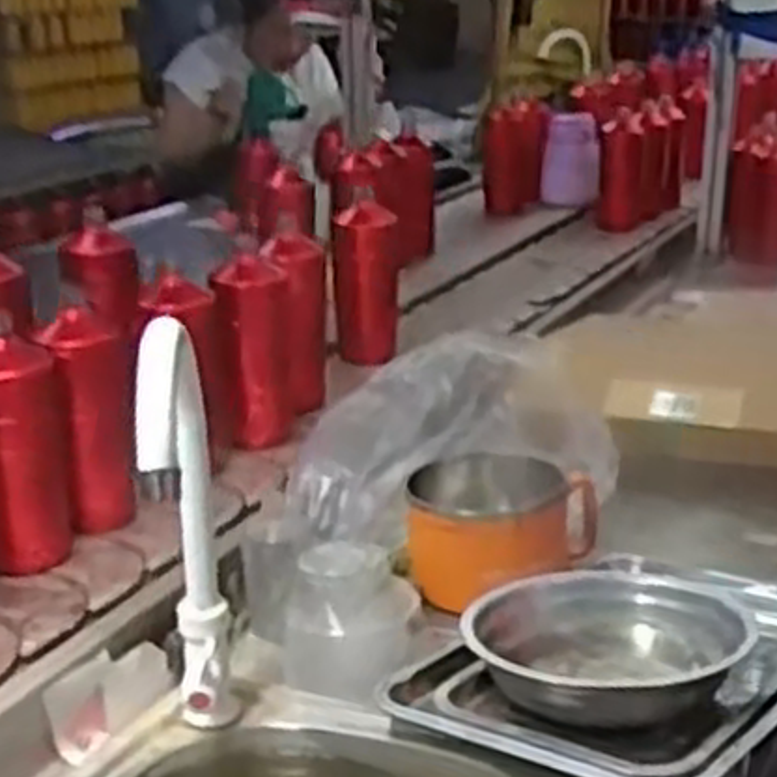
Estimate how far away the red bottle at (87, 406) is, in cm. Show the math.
Endpoints: (73, 305), (118, 529)
Physical size ≈ 19.9 cm
Size in the image = √((118 − 73)² + (529 − 305)²) = 228 px
Focal length ≈ 1310 px
Distance = focal length × physical size / size in the image = 1310 × 19.9 / 228 = 114.3 cm
